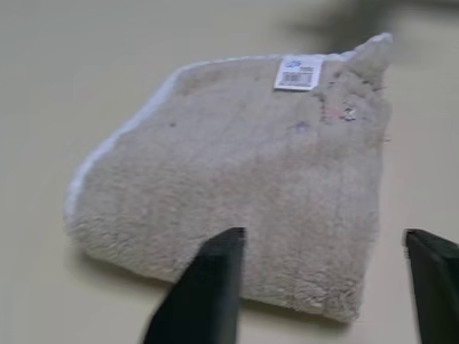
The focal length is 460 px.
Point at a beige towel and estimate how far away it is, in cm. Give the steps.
Pixel: (222, 152)
Edge pixels: (125, 125), (379, 181)
Size in pixels = √((379 − 125)² + (181 − 125)²) = 260 px
Actual size ≈ 14.2 cm
Depth = focal length × actual size / size in pixels = 460 × 14.2 / 260 = 25.1 cm
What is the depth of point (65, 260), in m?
0.245
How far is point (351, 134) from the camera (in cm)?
23.8
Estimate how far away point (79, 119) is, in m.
0.336
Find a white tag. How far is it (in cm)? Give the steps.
Pixel: (299, 72)
Edge pixels: (277, 73), (319, 73)
Size in pixels = 319 − 277 = 42 px
Actual size ≈ 2.6 cm
Depth = focal length × actual size / size in pixels = 460 × 2.6 / 42 = 28.5 cm
